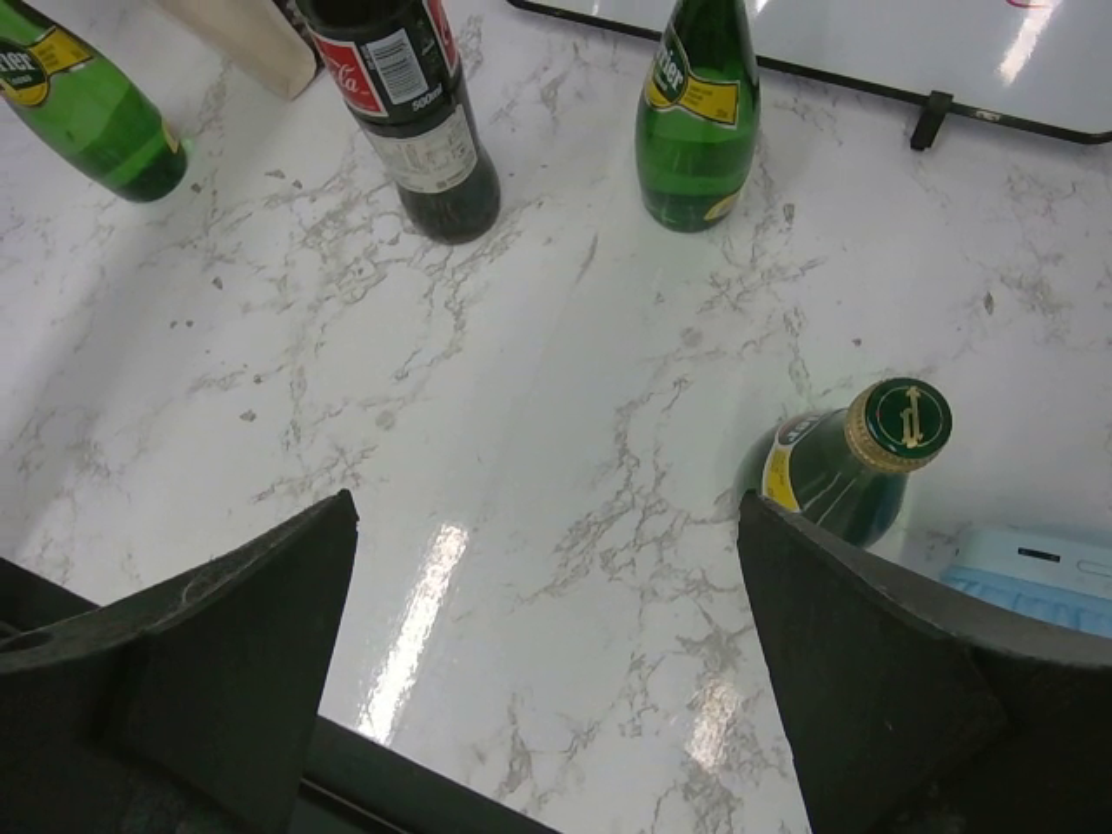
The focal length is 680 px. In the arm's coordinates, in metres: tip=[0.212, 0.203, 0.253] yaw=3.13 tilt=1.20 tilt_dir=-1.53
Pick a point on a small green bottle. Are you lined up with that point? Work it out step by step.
Small green bottle: pixel (59, 86)
Going straight down, the gripper lands at: (610, 595)
Gap right in the picture ≈ -0.309 m
Gap up in the picture ≈ 0.291 m
Picture right, in the arm's axes = (cos(yaw), sin(yaw)) = (cos(3.13), sin(3.13)) = (-1.000, 0.012)
Picture up, in the arm's axes = (-sin(yaw), cos(yaw)) = (-0.012, -1.000)
Move = gap right × picture right + gap up × picture up = -0.309 × (-1.000, 0.012) + 0.291 × (-0.012, -1.000) = (0.306, -0.295) m
Goal = tip + move = (0.212, 0.203) + (0.306, -0.295) = (0.518, -0.092) m
Length of the move = √(0.306² + (-0.295)²) = 0.425 m
Lined up (within 0.02 m)? 0.425 ≥ 0.02, so no
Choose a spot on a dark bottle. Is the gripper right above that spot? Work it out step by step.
Dark bottle: pixel (388, 51)
Going straight down, the gripper lands at: (610, 595)
Gap right in the picture ≈ -0.080 m
Gap up in the picture ≈ 0.224 m
Picture right, in the arm's axes = (cos(yaw), sin(yaw)) = (cos(3.13), sin(3.13)) = (-1.000, 0.012)
Picture up, in the arm's axes = (-sin(yaw), cos(yaw)) = (-0.012, -1.000)
Move = gap right × picture right + gap up × picture up = -0.080 × (-1.000, 0.012) + 0.224 × (-0.012, -1.000) = (0.077, -0.225) m
Goal = tip + move = (0.212, 0.203) + (0.077, -0.225) = (0.289, -0.022) m
Length of the move = √(0.077² + (-0.225)²) = 0.238 m
Lined up (within 0.02 m)? 0.238 ≥ 0.02, so no
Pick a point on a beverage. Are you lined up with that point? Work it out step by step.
Beverage: pixel (701, 103)
Going straight down, the gripper lands at: (610, 595)
Gap right in the picture ≈ 0.060 m
Gap up in the picture ≈ 0.224 m
Picture right, in the arm's axes = (cos(yaw), sin(yaw)) = (cos(3.13), sin(3.13)) = (-1.000, 0.012)
Picture up, in the arm's axes = (-sin(yaw), cos(yaw)) = (-0.012, -1.000)
Move = gap right × picture right + gap up × picture up = 0.060 × (-1.000, 0.012) + 0.224 × (-0.012, -1.000) = (-0.063, -0.223) m
Goal = tip + move = (0.212, 0.203) + (-0.063, -0.223) = (0.149, -0.020) m
Length of the move = √((-0.063)² + (-0.223)²) = 0.232 m
Lined up (within 0.02 m)? 0.232 ≥ 0.02, so no
